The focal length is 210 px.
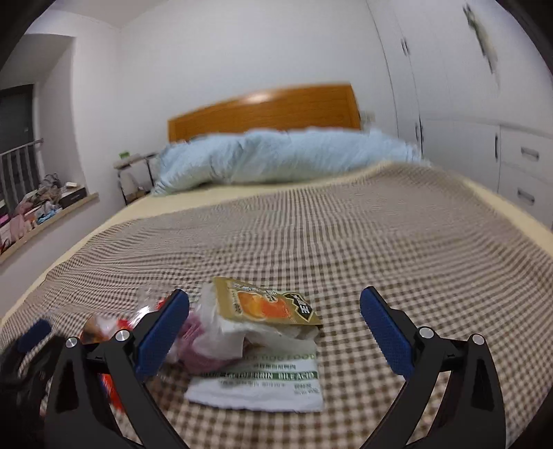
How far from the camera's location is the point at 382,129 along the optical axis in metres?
1.711

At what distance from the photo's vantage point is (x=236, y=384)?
16.0 centimetres

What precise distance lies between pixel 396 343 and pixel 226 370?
17.6cm

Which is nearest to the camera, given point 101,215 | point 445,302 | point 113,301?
point 445,302

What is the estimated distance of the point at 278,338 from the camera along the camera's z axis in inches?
7.09

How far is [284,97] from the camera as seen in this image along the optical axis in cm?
162.8

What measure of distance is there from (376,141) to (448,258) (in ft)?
2.106

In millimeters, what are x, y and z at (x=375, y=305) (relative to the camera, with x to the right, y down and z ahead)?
(50, 38, 92)

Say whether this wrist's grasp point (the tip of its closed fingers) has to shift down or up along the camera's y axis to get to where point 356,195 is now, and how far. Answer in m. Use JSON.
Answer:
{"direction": "up", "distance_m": 0.131}

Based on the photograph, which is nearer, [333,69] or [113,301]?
[113,301]

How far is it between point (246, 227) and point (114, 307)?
1.133 ft

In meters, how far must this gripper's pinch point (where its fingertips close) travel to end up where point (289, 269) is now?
0.204

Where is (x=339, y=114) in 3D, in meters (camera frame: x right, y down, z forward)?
(0.575, -1.022, 1.646)

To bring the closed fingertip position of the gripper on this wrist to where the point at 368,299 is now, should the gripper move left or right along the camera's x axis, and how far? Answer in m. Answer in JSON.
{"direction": "right", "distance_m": 0.049}

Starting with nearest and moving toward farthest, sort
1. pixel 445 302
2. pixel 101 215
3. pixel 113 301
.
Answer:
pixel 445 302
pixel 113 301
pixel 101 215

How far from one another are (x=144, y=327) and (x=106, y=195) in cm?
211.0

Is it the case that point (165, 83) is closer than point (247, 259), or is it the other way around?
point (247, 259)

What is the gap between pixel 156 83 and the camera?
156.9cm

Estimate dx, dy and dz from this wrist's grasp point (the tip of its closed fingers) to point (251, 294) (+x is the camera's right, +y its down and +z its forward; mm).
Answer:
(-24, 28, 71)

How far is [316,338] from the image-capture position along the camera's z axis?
207mm

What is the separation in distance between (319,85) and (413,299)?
1931mm

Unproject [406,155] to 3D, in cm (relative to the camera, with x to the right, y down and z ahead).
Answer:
(50.1, -27.9, 66.4)

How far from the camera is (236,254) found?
0.398 m

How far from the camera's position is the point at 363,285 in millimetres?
265

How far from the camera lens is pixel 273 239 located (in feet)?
1.407

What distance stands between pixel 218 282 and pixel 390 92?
226.9 centimetres
